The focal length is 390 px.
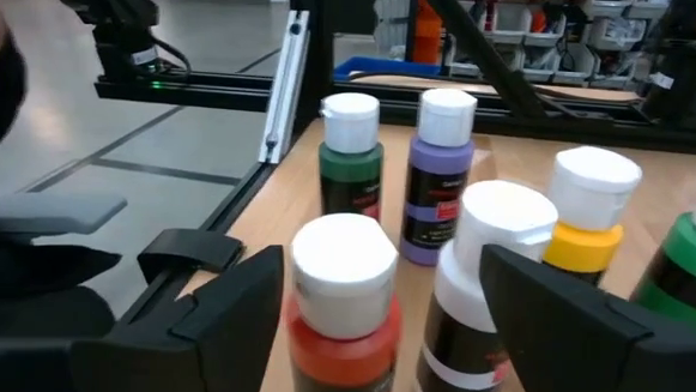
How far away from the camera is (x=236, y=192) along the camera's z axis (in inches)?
11.73

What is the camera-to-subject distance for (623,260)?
24.0cm

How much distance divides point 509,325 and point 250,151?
6.926 ft

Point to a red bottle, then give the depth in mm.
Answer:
[342, 306], 93 mm

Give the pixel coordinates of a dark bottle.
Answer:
[351,174]

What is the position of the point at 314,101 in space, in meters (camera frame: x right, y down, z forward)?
(-0.036, -0.101, 0.412)

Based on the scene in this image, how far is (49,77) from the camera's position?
10.035 feet

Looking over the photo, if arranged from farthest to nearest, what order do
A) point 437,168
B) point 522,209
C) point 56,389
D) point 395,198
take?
point 395,198
point 437,168
point 522,209
point 56,389

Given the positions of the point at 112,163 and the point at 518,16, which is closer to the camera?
the point at 518,16

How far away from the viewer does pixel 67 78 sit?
306.8cm

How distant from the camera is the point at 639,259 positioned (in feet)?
0.789

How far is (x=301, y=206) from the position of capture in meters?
0.286

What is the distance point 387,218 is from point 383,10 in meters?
2.258

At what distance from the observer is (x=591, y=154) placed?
14.2 cm

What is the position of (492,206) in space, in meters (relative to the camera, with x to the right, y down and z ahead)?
(0.042, 0.003, 0.113)

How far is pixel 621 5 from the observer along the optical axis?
5.094ft

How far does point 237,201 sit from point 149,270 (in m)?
0.079

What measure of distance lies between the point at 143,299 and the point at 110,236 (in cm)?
152.4

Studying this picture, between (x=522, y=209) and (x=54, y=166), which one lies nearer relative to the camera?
(x=522, y=209)
